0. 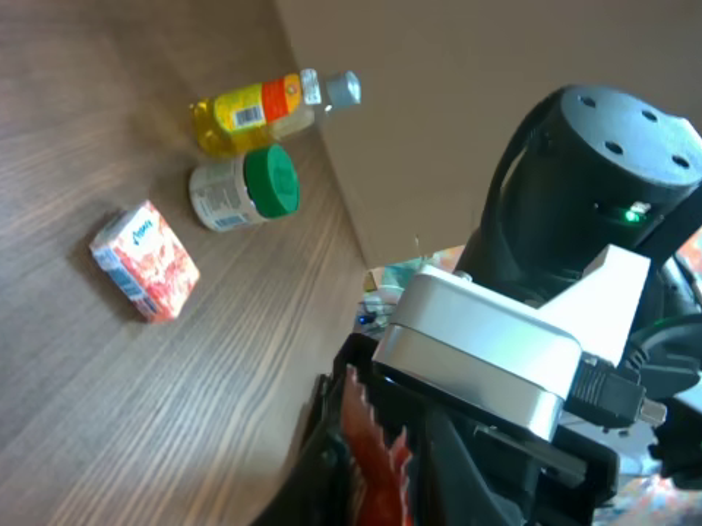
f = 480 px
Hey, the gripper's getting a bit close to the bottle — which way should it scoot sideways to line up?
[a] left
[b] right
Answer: [a]
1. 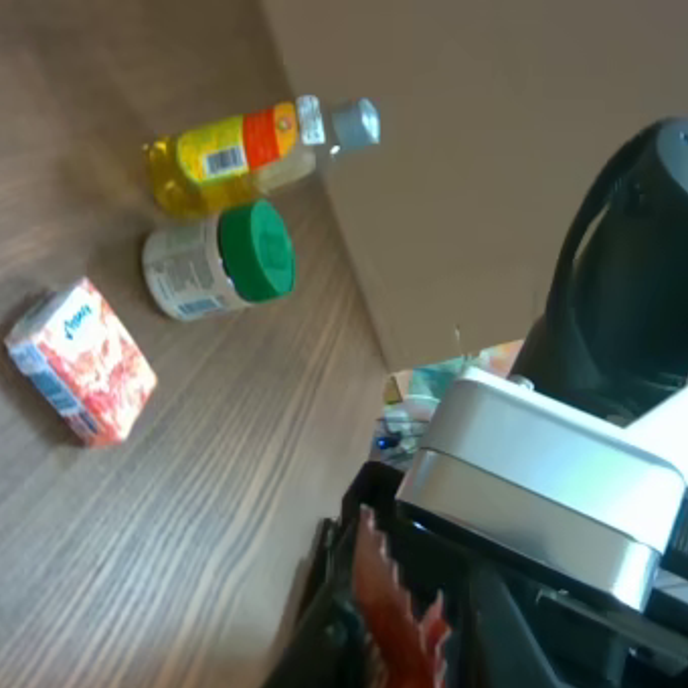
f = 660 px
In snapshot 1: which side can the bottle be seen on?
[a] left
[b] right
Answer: [a]
